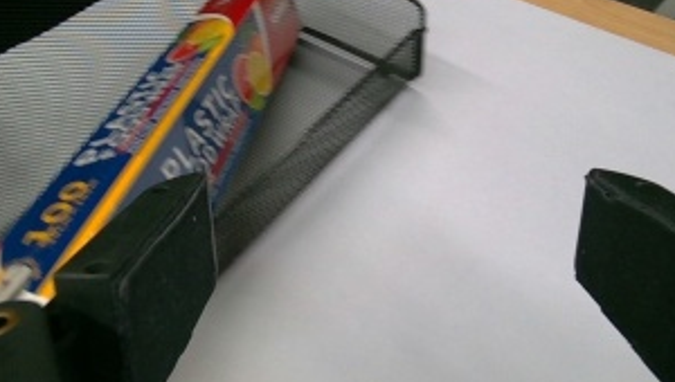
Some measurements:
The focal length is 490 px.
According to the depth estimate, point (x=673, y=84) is 362 mm from the camera.
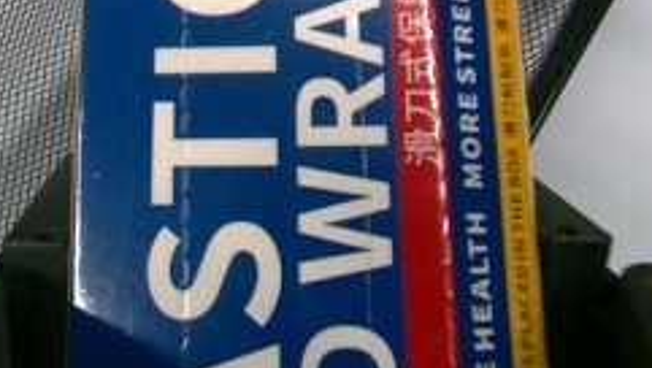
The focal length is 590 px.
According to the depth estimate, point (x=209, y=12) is 62 mm from the camera.
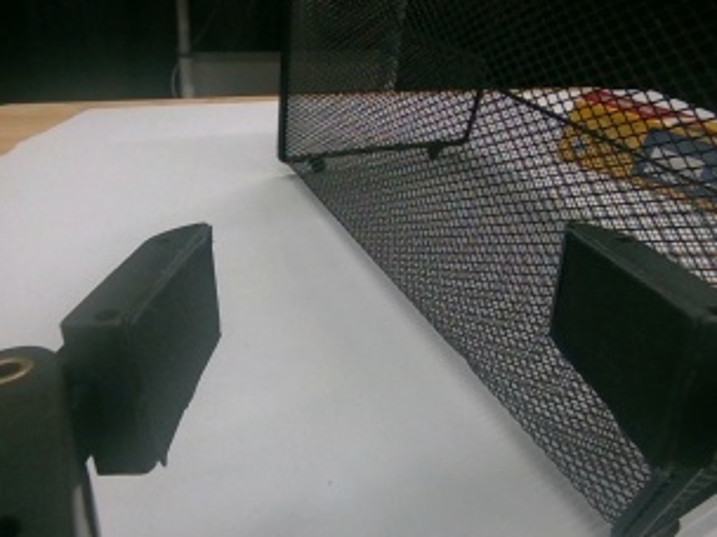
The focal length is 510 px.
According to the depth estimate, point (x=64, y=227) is 292 mm from the camera.
